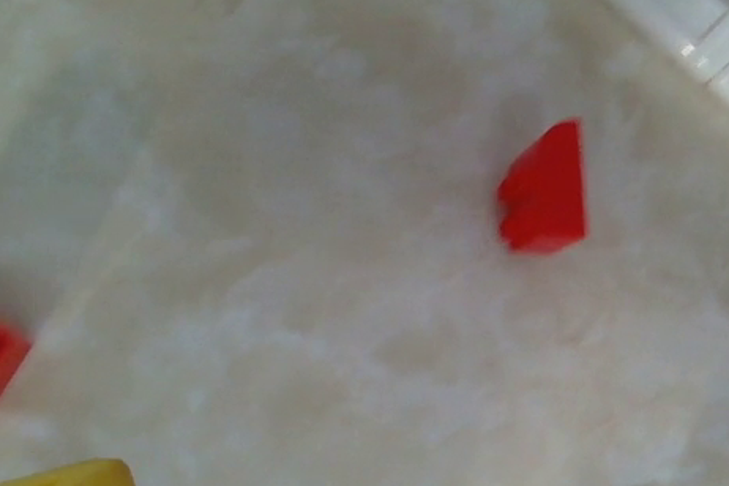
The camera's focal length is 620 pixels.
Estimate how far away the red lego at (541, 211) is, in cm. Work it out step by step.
Real size ≈ 4.4 cm
Endpoints: (537, 143), (545, 253)
Apparent size = √((545 − 537)² + (253 − 143)²) = 110 px
Depth = focal length × real size ÷ apparent size = 620 × 4.4 ÷ 110 = 24.8 cm
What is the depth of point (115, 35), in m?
0.229
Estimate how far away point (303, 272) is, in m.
0.232
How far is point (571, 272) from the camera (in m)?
0.264
